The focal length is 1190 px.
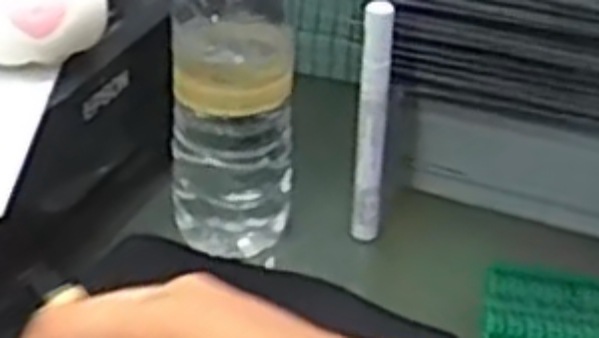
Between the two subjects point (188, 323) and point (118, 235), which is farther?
point (118, 235)

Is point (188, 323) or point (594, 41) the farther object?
point (594, 41)

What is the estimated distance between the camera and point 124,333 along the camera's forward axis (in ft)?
1.370

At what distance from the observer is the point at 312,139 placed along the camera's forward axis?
2.649 ft

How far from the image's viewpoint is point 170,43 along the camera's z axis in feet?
2.031

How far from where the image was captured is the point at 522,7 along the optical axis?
2.052 feet

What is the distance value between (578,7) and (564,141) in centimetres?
8.7

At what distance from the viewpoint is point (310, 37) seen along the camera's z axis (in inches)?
33.37

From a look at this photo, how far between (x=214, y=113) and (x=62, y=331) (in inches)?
8.67

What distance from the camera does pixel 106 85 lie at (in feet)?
2.024

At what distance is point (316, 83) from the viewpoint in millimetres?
827

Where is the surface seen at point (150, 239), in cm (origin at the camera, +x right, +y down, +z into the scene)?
(-8.2, 3.9, 66.8)

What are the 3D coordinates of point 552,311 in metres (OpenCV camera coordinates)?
(0.128, 0.072, 0.598)

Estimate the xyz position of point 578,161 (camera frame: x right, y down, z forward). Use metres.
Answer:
(0.157, -0.004, 0.662)

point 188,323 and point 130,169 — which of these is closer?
point 188,323

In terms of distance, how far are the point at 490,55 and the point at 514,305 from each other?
14.2 cm

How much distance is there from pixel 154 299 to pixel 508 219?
326 mm

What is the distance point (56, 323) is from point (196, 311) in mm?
48

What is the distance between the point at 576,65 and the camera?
0.626 m

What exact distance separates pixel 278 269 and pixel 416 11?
0.162m

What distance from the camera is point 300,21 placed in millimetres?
845
